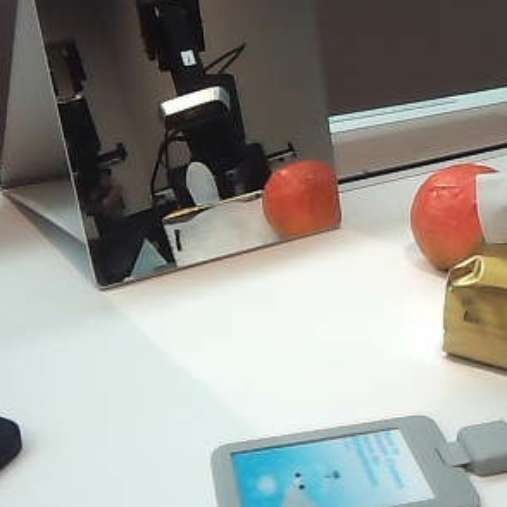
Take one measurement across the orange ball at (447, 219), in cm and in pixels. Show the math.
True size: about 7.1 cm
Opposite edges: (439, 267), (457, 163)
Apparent size = sqrt((457 - 439)^2 + (267 - 163)^2) = 106 px
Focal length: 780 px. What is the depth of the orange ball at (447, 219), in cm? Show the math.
Distance = focal length * true size / apparent size = 780 * 7.1 / 106 = 52.2 cm
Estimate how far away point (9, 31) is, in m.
0.606
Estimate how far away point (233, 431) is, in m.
0.378
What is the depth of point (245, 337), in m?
0.457
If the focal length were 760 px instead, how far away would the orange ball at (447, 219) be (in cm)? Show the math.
Distance = focal length * true size / apparent size = 760 * 7.1 / 106 = 50.9 cm
